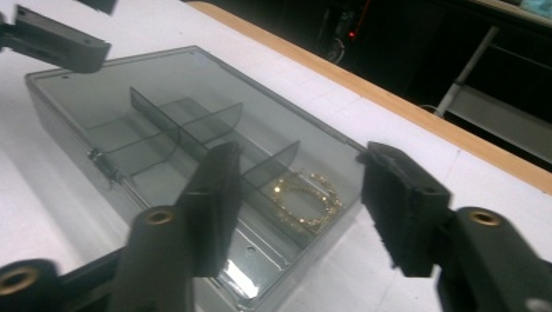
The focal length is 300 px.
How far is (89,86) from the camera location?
199 millimetres

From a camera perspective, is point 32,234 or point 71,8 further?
point 71,8

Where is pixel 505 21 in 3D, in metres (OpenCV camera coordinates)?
(0.614, -0.361, 0.793)

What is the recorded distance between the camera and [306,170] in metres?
0.221

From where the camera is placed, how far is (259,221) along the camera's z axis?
0.606ft

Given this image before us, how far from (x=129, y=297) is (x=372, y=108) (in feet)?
1.076

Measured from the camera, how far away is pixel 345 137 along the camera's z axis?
7.71 inches

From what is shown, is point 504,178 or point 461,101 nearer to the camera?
point 504,178

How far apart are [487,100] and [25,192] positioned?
1632mm

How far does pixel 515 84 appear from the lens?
1.259 metres

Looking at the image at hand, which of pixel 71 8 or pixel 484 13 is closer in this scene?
pixel 71 8

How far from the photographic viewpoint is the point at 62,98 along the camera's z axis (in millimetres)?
189

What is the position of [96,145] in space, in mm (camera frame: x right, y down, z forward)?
(-84, -5, 141)

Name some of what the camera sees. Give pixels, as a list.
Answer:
- clear divided box (166,130)

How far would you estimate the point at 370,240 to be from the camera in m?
0.193

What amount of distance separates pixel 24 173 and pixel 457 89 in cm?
158.8

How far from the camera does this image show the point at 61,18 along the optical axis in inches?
13.70

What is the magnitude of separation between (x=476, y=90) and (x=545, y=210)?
1.330 metres
